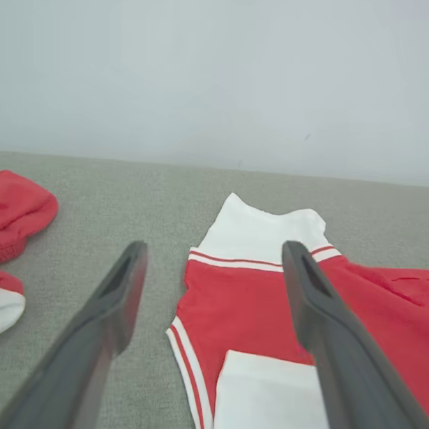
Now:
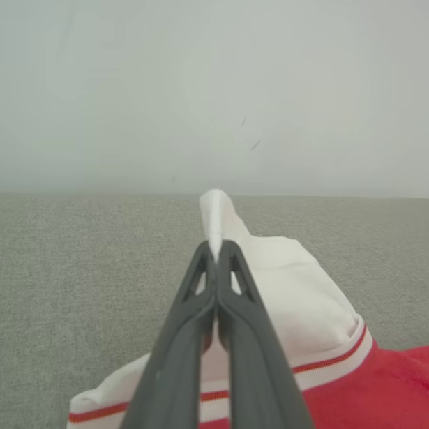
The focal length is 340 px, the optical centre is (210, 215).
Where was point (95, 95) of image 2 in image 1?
[188, 101]
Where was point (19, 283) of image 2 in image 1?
[154, 204]
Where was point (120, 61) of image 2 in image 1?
[207, 78]
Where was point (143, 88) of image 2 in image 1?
[221, 97]
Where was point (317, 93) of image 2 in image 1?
[357, 100]
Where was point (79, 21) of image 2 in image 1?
[183, 52]
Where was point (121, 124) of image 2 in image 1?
[204, 122]
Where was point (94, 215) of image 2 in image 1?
[190, 177]
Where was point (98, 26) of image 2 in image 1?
[194, 55]
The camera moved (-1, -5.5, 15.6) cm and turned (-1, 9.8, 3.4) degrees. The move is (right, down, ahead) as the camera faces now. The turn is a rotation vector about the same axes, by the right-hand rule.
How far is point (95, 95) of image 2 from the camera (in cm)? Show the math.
In image 1: (188, 101)
Lens distortion: small
Corrected for the turn = (188, 101) rotated by (1, -9.8, -3.4) degrees = (121, 94)
Parallax in x = 121 - 95 = 26 px
Pixels from centre = 121 - 210 = -89 px
Depth = (focal length · move right - pixels from centre · move ahead) / parallax = (340 · (-1) - (-89) · 15.6) / 26 = (-340 - (-1388.4)) / 26 = 1048.4 / 26 = 40.3 cm
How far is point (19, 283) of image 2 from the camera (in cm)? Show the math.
In image 1: (154, 204)
Lens distortion: small
Corrected for the turn = (154, 204) rotated by (1, -9.8, -3.4) degrees = (91, 203)
Parallax in y = 203 - 283 = -80 px
Pixels from centre = 203 - 215 = -12 px
Depth = (focal length · move down - pixels from centre · move ahead) / parallax = (340 · (-5.5) - (-12) · 15.6) / (-80) = (-1870 - (-187.2)) / (-80) = -1682.8 / (-80) = 21.0 cm
